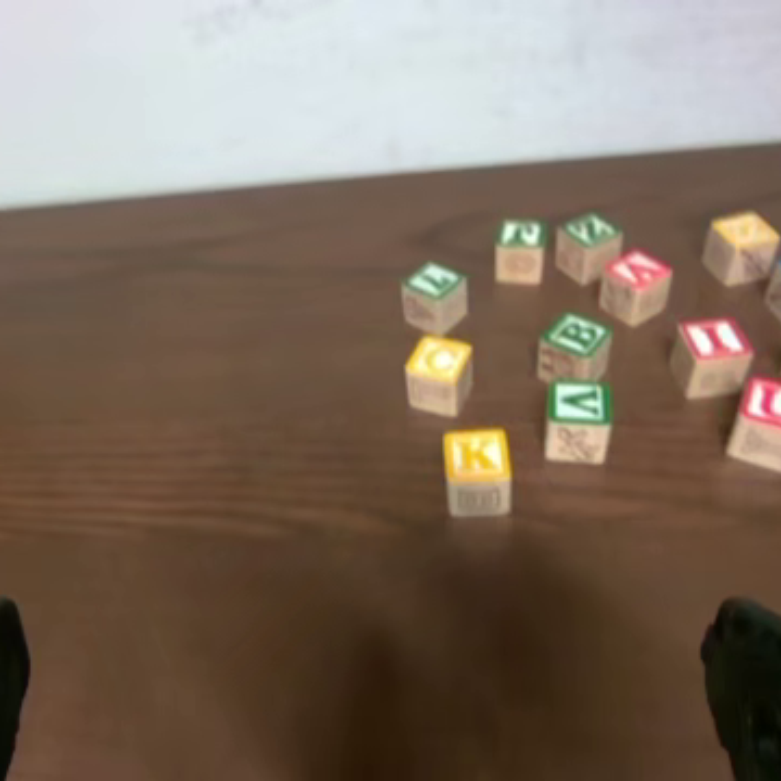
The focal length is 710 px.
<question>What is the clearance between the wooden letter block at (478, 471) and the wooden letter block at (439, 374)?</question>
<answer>37 mm</answer>
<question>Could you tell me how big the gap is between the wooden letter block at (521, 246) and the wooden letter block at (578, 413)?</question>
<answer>120 mm</answer>
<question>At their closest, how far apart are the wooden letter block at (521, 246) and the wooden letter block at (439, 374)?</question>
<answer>93 mm</answer>
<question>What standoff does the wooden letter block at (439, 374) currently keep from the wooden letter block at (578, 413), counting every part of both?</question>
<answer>47 mm</answer>
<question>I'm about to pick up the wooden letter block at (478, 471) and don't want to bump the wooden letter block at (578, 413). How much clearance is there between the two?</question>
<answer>23 mm</answer>
